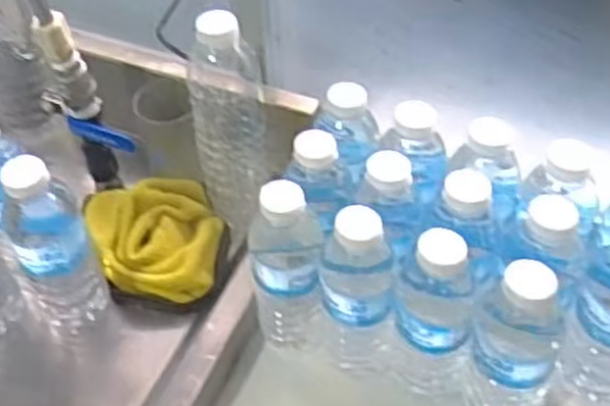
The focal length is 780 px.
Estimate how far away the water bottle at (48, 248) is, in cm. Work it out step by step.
Edge pixels: (16, 155), (82, 341)
Physical size: about 15.2 cm
Apparent size = sqrt((82 - 16)^2 + (341 - 155)^2) = 197 px
Depth = focal length * physical size / apparent size = 780 * 15.2 / 197 = 60.2 cm
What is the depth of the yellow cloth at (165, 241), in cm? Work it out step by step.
Edge pixels: (88, 234), (230, 235)
Physical size: about 12.4 cm
Apparent size = sqrt((230 - 88)^2 + (235 - 234)^2) = 142 px
Depth = focal length * physical size / apparent size = 780 * 12.4 / 142 = 68.1 cm
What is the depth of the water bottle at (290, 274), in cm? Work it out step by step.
Edge pixels: (288, 180), (280, 348)
Physical size: about 13.2 cm
Apparent size = sqrt((288 - 280)^2 + (348 - 180)^2) = 168 px
Depth = focal length * physical size / apparent size = 780 * 13.2 / 168 = 61.3 cm
